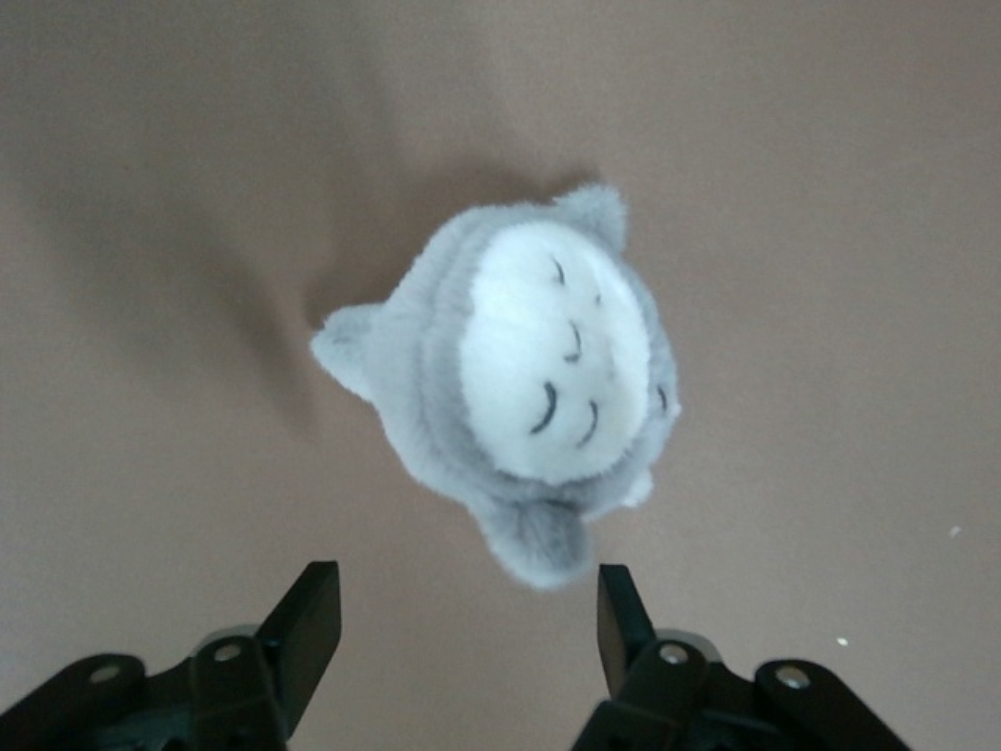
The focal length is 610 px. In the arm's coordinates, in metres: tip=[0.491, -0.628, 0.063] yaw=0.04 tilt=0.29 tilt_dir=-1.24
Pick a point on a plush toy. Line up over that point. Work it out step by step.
Plush toy: at (512, 366)
Spot straight below the gripper: (462, 488)
Error right in the picture ≈ 0.014 m
Error up in the picture ≈ 0.067 m
Picture right, in the arm's axes = (cos(yaw), sin(yaw)) = (cos(0.04), sin(0.04)) = (0.999, 0.040)
Picture up, in the arm's axes = (-sin(yaw), cos(yaw)) = (-0.040, 0.999)
Move = error right * picture right + error up * picture up = 0.014 * (0.999, 0.040) + 0.067 * (-0.040, 0.999) = (0.011, 0.067) m
Target = tip + move = (0.491, -0.628) + (0.011, 0.067) = (0.502, -0.561) m
Length of the move = sqrt(0.011^2 + 0.067^2) = 0.068 m
Already lined up (within 0.02 m)? 0.068 >= 0.02, so no
